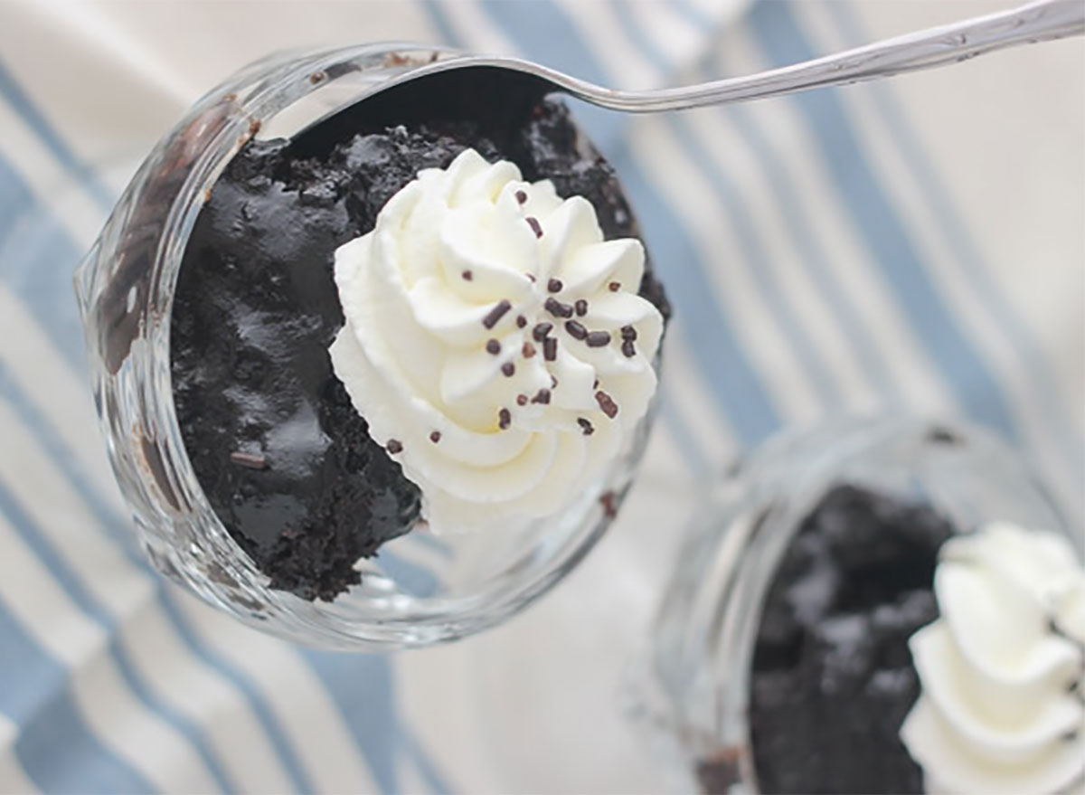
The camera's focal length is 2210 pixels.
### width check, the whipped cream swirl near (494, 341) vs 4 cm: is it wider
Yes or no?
yes

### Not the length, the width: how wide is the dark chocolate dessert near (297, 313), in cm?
7.3 cm

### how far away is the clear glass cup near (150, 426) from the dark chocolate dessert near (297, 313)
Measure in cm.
2.8 cm

